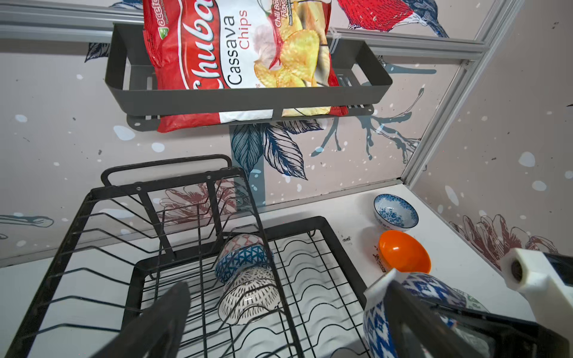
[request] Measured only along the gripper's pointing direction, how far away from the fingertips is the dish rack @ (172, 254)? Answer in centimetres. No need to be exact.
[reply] 23 cm
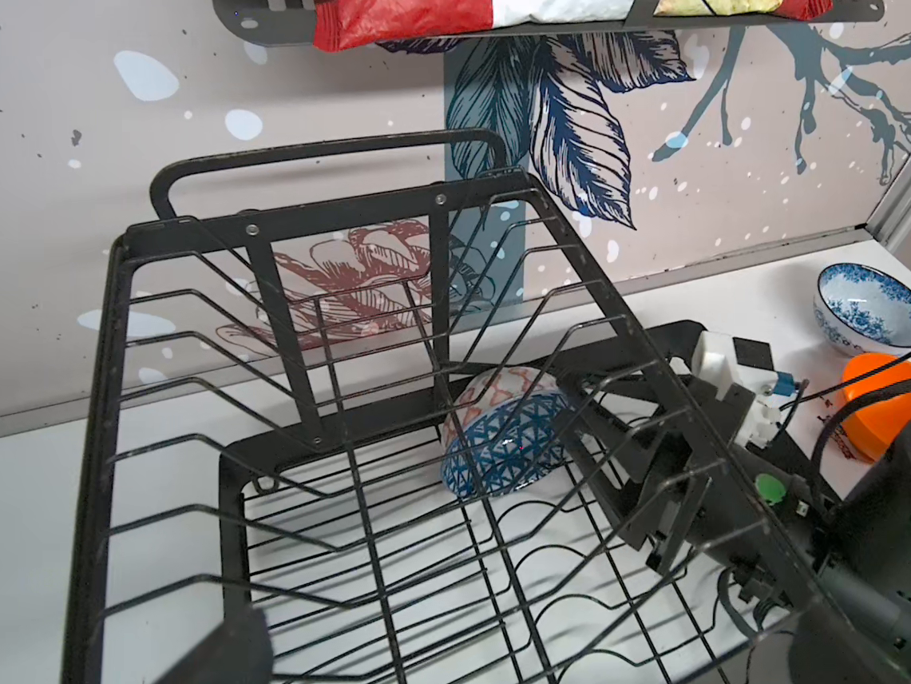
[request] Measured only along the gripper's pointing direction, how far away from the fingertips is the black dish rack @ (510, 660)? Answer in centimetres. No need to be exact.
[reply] 16 cm
